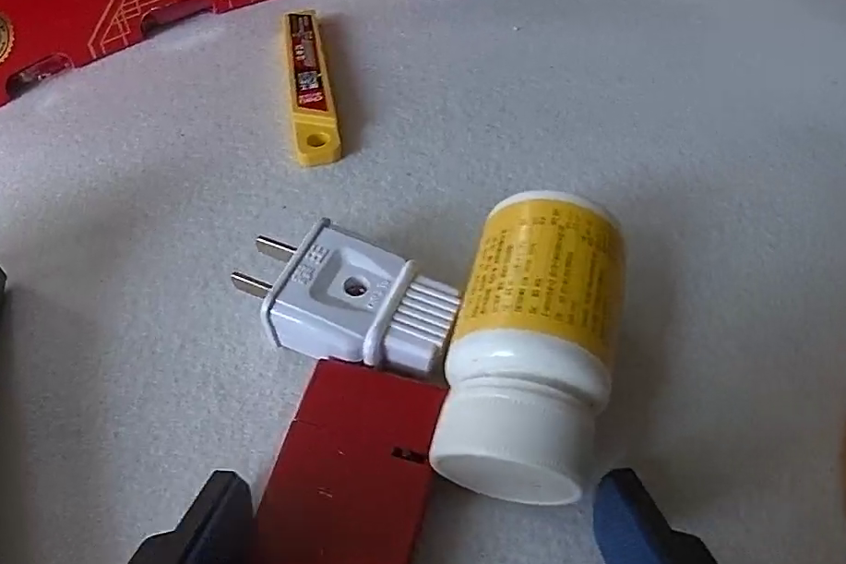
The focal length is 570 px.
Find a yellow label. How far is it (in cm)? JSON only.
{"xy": [543, 275], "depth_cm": 10.7}
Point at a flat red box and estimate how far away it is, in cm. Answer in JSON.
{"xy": [342, 528], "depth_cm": 10.7}
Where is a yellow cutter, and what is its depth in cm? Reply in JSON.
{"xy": [311, 88], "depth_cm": 18.3}
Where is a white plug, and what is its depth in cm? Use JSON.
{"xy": [348, 306], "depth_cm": 12.5}
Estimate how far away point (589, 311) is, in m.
0.106
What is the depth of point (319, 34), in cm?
21.8
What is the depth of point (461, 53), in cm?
21.0
